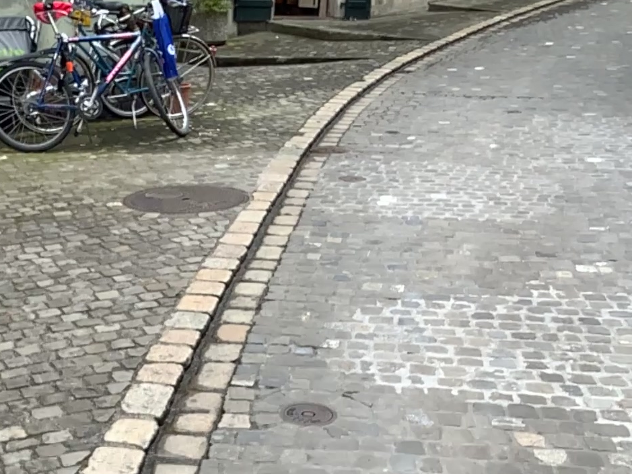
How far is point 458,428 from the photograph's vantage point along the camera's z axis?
338 centimetres

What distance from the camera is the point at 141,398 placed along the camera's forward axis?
340 centimetres

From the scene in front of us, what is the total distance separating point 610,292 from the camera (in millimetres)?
4657

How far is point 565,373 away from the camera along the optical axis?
3.83 m

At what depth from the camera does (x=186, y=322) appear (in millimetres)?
4091

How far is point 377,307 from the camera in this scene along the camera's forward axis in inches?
172

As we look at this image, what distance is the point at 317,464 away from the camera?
10.2 feet

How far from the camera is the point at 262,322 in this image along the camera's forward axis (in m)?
4.18

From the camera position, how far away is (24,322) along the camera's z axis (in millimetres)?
4055
